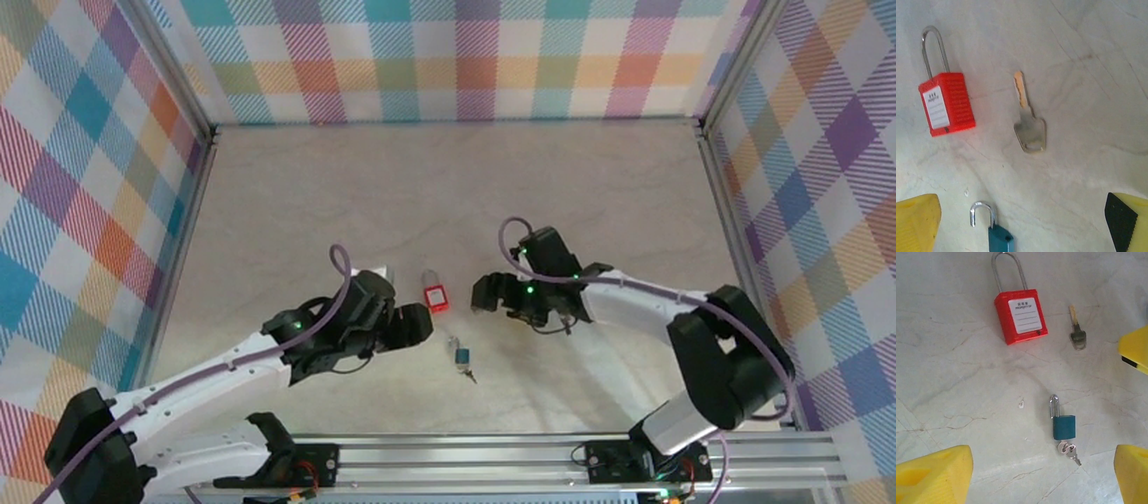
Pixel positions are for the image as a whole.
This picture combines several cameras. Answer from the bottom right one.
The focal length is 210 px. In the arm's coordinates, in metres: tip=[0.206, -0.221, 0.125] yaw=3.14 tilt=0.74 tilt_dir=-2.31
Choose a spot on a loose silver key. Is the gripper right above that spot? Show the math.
Loose silver key: pixel (1077, 336)
Going straight down, the gripper lands at: (979, 426)
Gap right in the image ≈ 0.111 m
Gap up in the image ≈ 0.096 m
Image right, in the arm's axes = (cos(yaw), sin(yaw)) = (cos(3.14), sin(3.14)) = (-1.000, 0.002)
Image up, in the arm's axes = (-sin(yaw), cos(yaw)) = (-0.002, -1.000)
Move = gap right × image right + gap up × image up = 0.111 × (-1.000, 0.002) + 0.096 × (-0.002, -1.000) = (-0.111, -0.096) m
Goal = tip + move = (0.206, -0.221) + (-0.111, -0.096) = (0.095, -0.317) m
Length of the move = √((-0.111)² + (-0.096)²) = 0.147 m
Lined up (within 0.02 m)? 0.147 ≥ 0.02, so no
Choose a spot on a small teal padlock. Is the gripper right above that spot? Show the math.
Small teal padlock: pixel (1064, 426)
Going straight down, the gripper lands at: (979, 426)
Gap right in the image ≈ 0.086 m
Gap up in the image ≈ -0.006 m
Image right, in the arm's axes = (cos(yaw), sin(yaw)) = (cos(3.14), sin(3.14)) = (-1.000, 0.002)
Image up, in the arm's axes = (-sin(yaw), cos(yaw)) = (-0.002, -1.000)
Move = gap right × image right + gap up × image up = 0.086 × (-1.000, 0.002) + (-0.006) × (-0.002, -1.000) = (-0.086, 0.006) m
Goal = tip + move = (0.206, -0.221) + (-0.086, 0.006) = (0.120, -0.215) m
Length of the move = √((-0.086)² + 0.006²) = 0.086 m
Lined up (within 0.02 m)? 0.086 ≥ 0.02, so no
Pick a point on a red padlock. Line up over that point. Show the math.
Red padlock: pixel (1020, 316)
Going straight down, the gripper lands at: (979, 426)
Gap right in the image ≈ 0.030 m
Gap up in the image ≈ 0.099 m
Image right, in the arm's axes = (cos(yaw), sin(yaw)) = (cos(3.14), sin(3.14)) = (-1.000, 0.002)
Image up, in the arm's axes = (-sin(yaw), cos(yaw)) = (-0.002, -1.000)
Move = gap right × image right + gap up × image up = 0.030 × (-1.000, 0.002) + 0.099 × (-0.002, -1.000) = (-0.030, -0.099) m
Goal = tip + move = (0.206, -0.221) + (-0.030, -0.099) = (0.176, -0.320) m
Length of the move = √((-0.030)² + (-0.099)²) = 0.103 m
Lined up before moving (within 0.02 m)? 0.103 ≥ 0.02, so no
